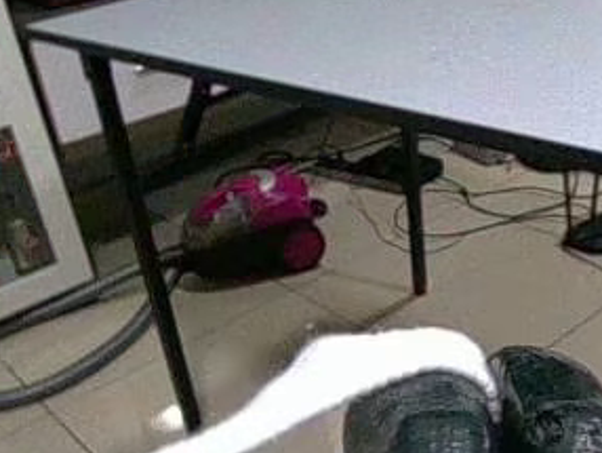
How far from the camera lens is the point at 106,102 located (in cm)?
114.4

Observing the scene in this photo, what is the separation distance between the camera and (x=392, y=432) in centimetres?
7.4

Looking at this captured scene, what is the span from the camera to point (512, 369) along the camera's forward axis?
87mm

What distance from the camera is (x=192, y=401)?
132.7 cm

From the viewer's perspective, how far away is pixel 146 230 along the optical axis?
1.223 m

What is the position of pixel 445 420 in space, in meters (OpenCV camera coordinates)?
(0.013, 0.017, 0.073)

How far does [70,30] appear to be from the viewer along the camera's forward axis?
105.0 cm

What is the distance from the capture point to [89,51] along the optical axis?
1.008m

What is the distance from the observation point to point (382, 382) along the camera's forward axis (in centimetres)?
8.9

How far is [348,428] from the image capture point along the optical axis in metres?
0.092
